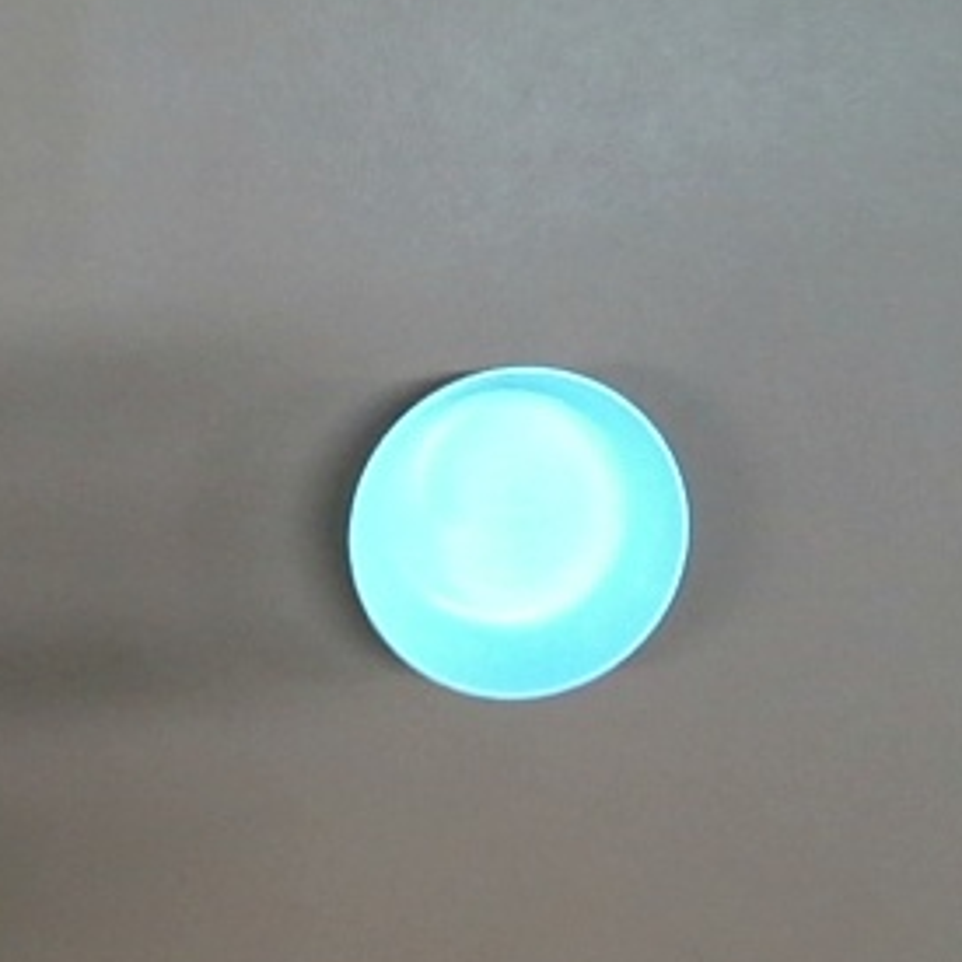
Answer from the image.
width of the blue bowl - 0.123 m.
